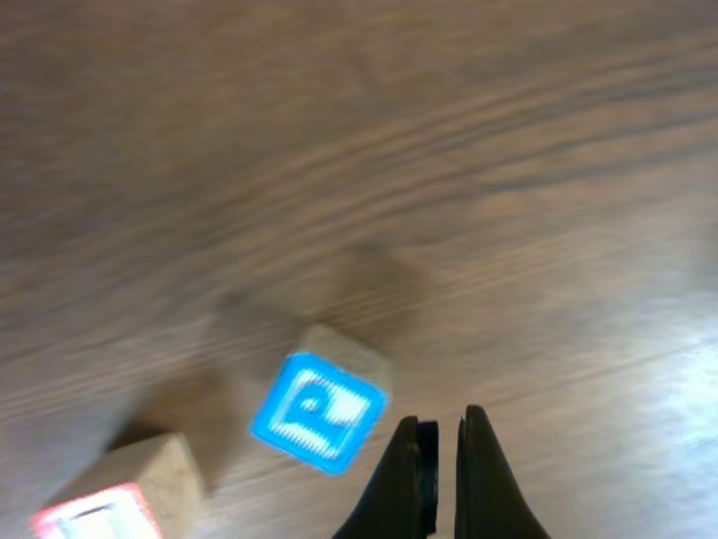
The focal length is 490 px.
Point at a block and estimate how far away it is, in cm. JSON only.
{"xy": [328, 399], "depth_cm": 13.9}
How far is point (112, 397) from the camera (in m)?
0.167
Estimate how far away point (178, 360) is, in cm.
16.6
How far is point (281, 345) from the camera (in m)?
0.167
